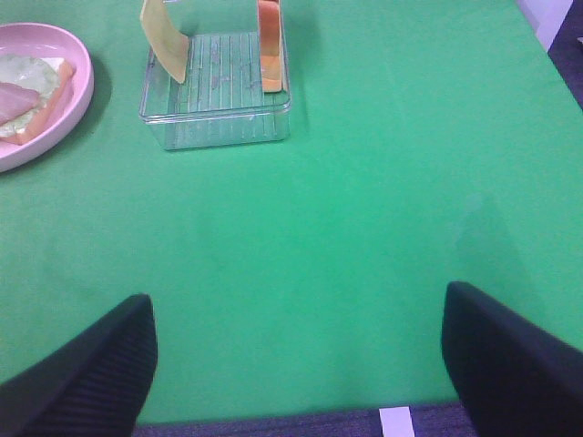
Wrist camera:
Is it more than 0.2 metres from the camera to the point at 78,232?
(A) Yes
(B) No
A
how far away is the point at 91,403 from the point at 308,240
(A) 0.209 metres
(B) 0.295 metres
B
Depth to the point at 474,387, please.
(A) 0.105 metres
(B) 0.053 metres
A
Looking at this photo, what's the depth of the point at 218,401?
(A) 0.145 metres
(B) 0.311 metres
B
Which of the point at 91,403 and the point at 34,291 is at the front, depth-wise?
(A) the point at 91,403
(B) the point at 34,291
A
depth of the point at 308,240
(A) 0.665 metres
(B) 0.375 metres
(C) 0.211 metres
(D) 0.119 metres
B
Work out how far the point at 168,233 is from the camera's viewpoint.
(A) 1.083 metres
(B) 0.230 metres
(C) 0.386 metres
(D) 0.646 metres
C
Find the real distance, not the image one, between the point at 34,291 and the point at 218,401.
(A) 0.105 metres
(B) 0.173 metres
B
